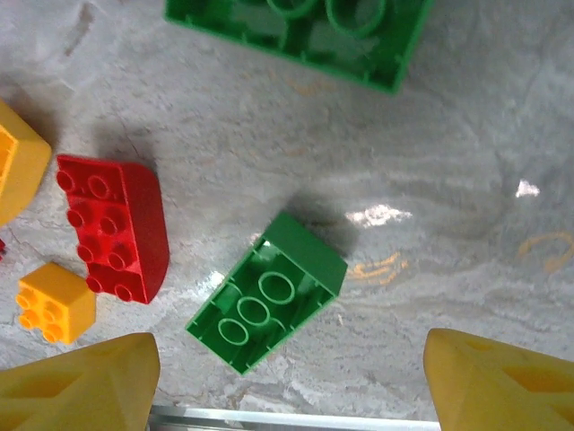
<question>How far laterally do the gripper fingers have to travel to be aligned with the glossy red brick at x=114, y=197?</question>
<answer>left: 0.067 meters</answer>
<question>Measure the gap from the fingertips to the yellow-orange brick at x=56, y=301.</question>
<answer>approximately 0.144 meters</answer>
<question>In tool terms, how much left/right and up/down until the tool tip points at the yellow brick at x=24, y=153?</question>
<answer>left: 0.105 meters; up: 0.036 meters</answer>
<question>How far in front of the end effector tip, along its axis, is the glossy red brick at x=114, y=197?</question>
<answer>approximately 0.054 meters</answer>
